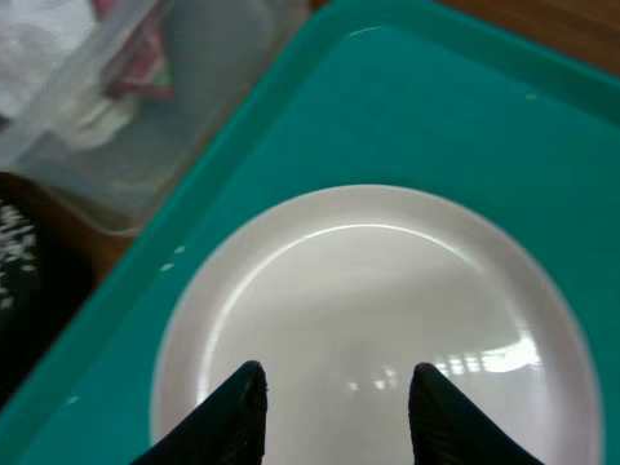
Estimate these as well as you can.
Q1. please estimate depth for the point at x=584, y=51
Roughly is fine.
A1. About 22 cm.

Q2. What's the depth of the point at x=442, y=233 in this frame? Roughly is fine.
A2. About 20 cm.

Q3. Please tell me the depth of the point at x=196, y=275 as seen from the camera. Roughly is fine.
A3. About 21 cm.

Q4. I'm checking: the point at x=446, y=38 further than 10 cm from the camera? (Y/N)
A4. Y.

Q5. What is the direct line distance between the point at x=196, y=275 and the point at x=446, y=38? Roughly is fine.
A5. About 19 cm.

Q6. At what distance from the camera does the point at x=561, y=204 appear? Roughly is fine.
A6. About 20 cm.

